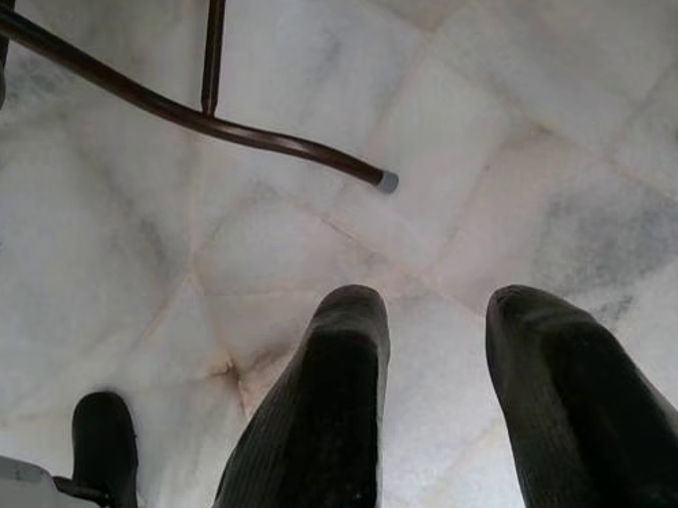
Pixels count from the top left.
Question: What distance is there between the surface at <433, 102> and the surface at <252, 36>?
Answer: 0.273 metres

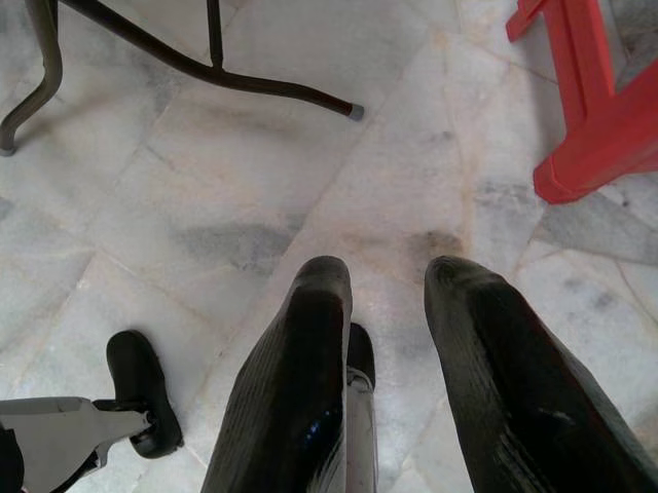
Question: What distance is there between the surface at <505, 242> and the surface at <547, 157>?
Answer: 0.148 metres

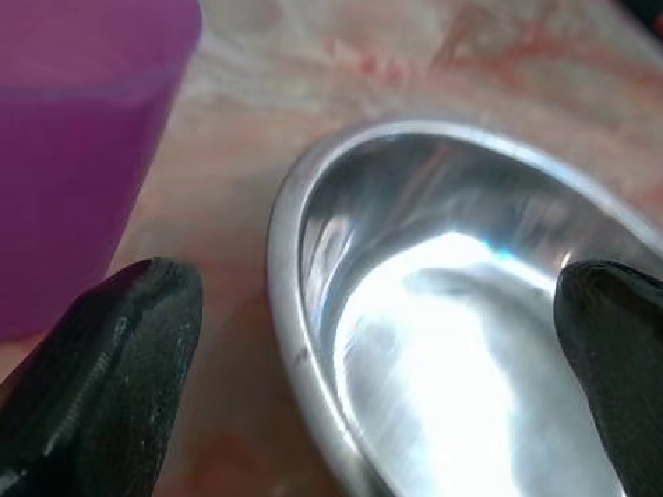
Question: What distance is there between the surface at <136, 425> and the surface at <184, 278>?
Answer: 0.027 metres

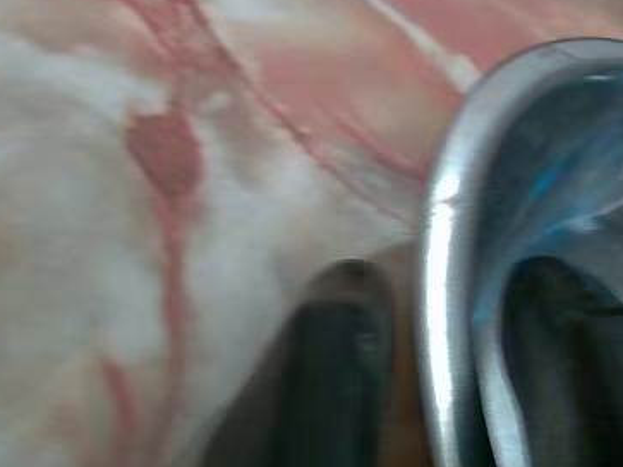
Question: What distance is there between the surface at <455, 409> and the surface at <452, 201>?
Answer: 0.033 metres

